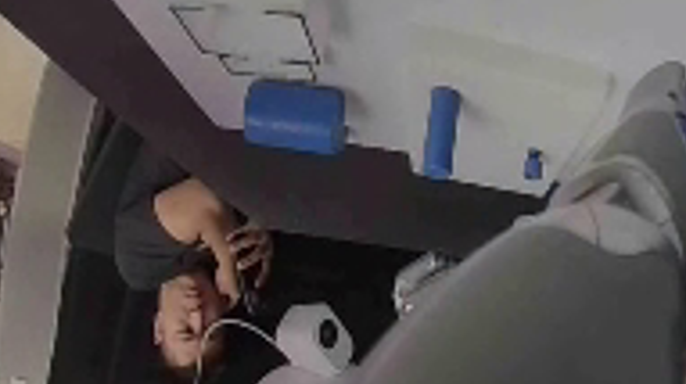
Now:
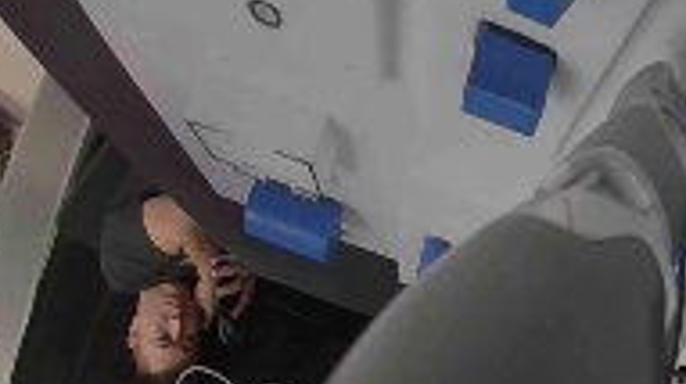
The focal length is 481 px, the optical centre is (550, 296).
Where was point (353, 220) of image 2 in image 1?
[356, 110]
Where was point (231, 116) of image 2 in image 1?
out of view
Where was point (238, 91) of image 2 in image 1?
out of view
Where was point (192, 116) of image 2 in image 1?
[175, 1]
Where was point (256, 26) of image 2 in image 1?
out of view
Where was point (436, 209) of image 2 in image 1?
[440, 54]
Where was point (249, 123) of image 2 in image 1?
out of view
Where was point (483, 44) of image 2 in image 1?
out of view
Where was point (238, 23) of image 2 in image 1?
out of view
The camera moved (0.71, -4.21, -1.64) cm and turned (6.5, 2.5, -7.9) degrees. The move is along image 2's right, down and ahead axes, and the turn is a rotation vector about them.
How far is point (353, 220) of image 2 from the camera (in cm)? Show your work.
In image 1: (356, 110)
Lens distortion: too large to triangulate
Depth: about 31.7 cm
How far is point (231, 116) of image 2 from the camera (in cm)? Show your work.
In image 1: out of view, so can't triangulate
Depth: about 18.4 cm
